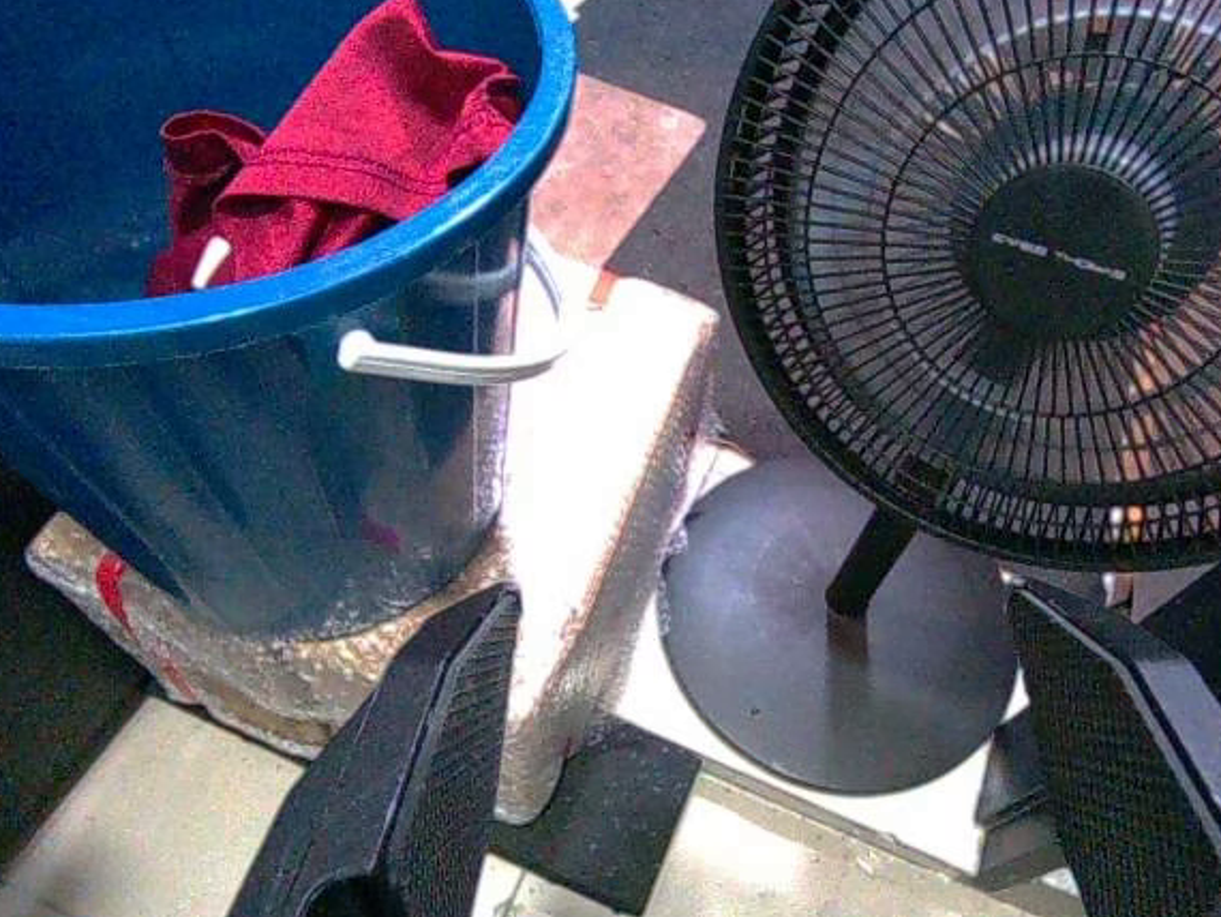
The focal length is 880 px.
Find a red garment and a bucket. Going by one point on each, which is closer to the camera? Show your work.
Red garment: at (401, 116), depth ~ 37.9 cm
Bucket: at (281, 440), depth ~ 32.4 cm
Comparison: 32.4 < 37.9
Answer: bucket
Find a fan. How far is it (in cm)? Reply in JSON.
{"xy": [1039, 262], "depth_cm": 39.0}
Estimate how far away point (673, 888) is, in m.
0.725
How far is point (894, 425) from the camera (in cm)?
48.2
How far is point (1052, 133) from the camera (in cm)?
36.8
